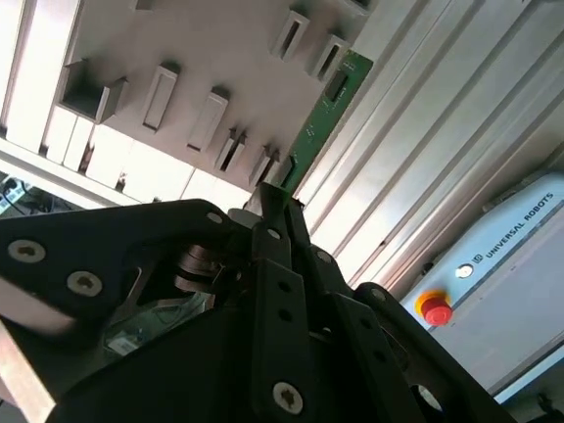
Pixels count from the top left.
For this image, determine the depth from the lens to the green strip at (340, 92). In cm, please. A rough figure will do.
About 16cm

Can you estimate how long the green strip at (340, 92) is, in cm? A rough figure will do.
About 6cm

